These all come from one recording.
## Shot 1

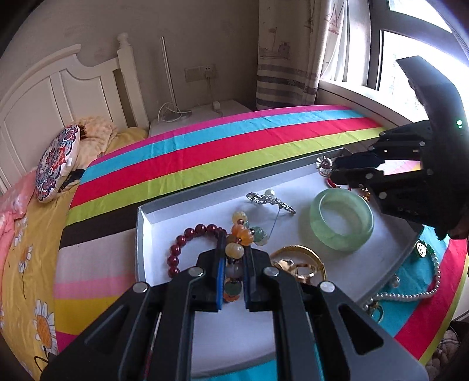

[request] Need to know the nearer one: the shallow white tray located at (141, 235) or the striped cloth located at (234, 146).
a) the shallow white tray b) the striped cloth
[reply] a) the shallow white tray
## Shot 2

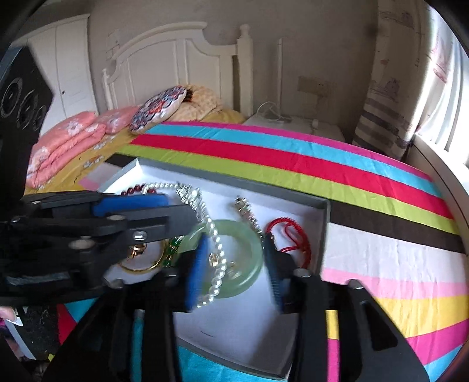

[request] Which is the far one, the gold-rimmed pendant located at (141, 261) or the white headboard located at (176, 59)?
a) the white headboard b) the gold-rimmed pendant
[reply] a) the white headboard
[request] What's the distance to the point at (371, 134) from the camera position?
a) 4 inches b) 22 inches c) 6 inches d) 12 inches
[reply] b) 22 inches
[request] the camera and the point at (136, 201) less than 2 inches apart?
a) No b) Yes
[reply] a) No
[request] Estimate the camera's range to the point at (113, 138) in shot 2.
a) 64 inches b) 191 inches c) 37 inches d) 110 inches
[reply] c) 37 inches
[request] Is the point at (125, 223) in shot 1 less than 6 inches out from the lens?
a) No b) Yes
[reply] a) No
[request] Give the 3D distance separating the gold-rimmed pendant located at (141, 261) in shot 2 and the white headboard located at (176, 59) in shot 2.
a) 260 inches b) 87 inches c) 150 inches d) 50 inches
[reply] d) 50 inches
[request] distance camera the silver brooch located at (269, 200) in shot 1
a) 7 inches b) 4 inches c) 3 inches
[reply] a) 7 inches
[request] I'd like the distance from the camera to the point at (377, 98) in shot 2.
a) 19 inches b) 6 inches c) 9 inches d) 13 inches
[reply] a) 19 inches
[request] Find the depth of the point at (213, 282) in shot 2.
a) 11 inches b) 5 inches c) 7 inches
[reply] b) 5 inches
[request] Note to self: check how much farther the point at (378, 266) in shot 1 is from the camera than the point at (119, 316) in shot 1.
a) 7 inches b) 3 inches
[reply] b) 3 inches
